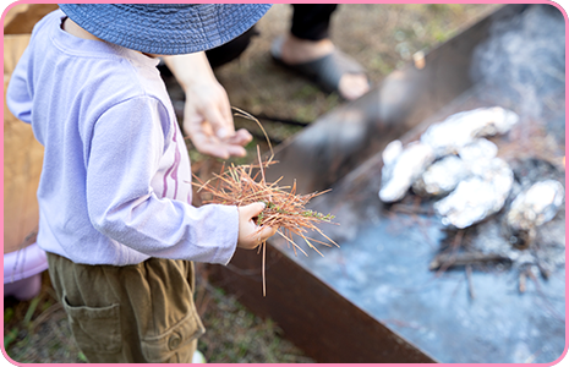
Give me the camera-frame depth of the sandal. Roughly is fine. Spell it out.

One hundred sixty-four centimetres

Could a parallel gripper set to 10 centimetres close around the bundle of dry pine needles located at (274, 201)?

No

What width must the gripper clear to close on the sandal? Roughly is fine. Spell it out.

Nine centimetres

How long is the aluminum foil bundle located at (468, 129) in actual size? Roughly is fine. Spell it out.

Eighteen centimetres

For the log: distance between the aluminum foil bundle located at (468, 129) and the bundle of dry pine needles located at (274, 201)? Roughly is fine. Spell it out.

Fifty-seven centimetres

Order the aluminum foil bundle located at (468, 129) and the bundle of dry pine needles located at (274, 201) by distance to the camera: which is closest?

The bundle of dry pine needles

